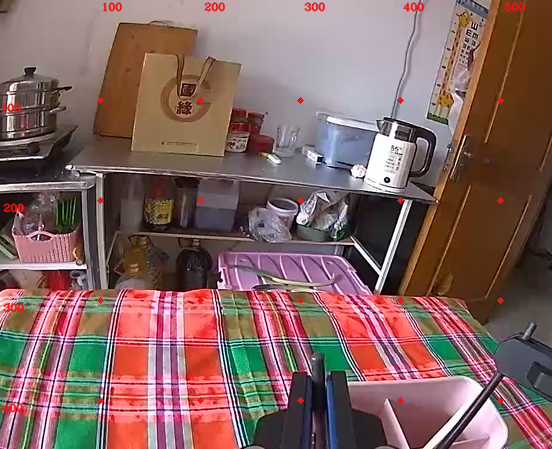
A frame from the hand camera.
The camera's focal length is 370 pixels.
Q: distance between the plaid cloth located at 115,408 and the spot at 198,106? 99.5 centimetres.
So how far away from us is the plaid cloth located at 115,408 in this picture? 31.2 centimetres.
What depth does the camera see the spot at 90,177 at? 94.3 centimetres.
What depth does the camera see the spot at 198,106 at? 113.4 centimetres.
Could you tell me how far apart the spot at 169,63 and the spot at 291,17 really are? 57.1 centimetres.
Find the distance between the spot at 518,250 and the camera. 166.3 centimetres.
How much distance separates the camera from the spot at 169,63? 103.6 centimetres.
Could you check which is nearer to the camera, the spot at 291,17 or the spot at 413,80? The spot at 291,17.
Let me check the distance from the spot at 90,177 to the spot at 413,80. 137.6 centimetres.
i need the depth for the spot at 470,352 48.8 centimetres.
